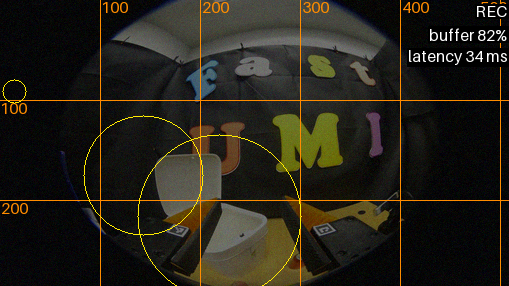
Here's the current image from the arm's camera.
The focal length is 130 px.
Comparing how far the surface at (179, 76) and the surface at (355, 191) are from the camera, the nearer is the surface at (355, 191).
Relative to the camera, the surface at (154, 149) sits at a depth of 61.0 cm.
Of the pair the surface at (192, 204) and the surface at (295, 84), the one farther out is the surface at (295, 84).
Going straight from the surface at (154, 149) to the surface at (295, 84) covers 91.7 cm.
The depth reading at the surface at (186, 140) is 64.2 cm.
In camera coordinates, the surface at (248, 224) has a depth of 29.3 cm.
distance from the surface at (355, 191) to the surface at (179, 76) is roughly 143.3 cm
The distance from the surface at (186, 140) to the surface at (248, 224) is 57.2 cm.
